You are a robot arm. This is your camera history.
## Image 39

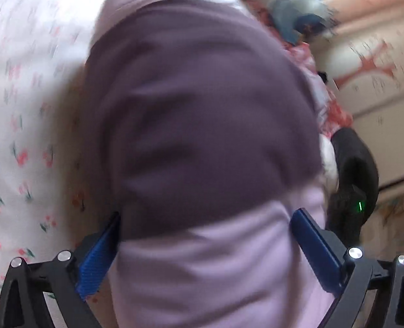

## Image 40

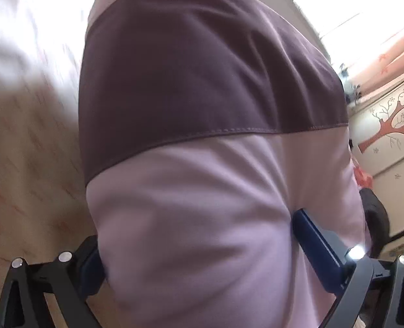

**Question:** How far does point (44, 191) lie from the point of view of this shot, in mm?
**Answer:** 164 mm

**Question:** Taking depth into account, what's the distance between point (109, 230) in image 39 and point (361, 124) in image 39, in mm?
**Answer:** 1608 mm

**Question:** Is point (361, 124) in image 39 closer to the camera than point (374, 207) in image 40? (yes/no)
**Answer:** No

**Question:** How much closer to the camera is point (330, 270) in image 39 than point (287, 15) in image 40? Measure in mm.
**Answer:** 757 mm

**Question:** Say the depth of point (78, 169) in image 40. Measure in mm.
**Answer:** 214 mm

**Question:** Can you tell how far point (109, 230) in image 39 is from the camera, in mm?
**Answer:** 93 mm

